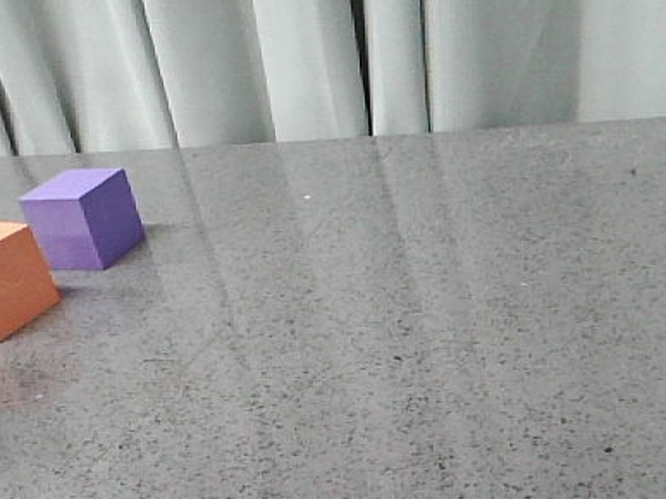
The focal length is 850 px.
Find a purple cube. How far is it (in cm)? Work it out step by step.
Pixel: (81, 215)
Opposite edges: (64, 173), (110, 265)
Size in pixels = sqrt((110 - 64)^2 + (265 - 173)^2) = 103 px
Physical size ≈ 8.3 cm
Depth = focal length * physical size / size in pixels = 850 * 8.3 / 103 = 68.5 cm
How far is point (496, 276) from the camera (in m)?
0.507
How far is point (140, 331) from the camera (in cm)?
54.5
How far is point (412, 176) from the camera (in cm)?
67.4
